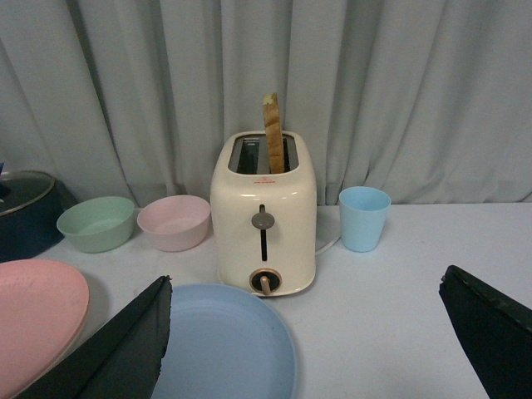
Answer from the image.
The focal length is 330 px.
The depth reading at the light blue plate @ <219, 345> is 37.5 cm.
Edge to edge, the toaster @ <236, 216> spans 12.2 cm.
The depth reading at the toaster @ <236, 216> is 37.2 cm.
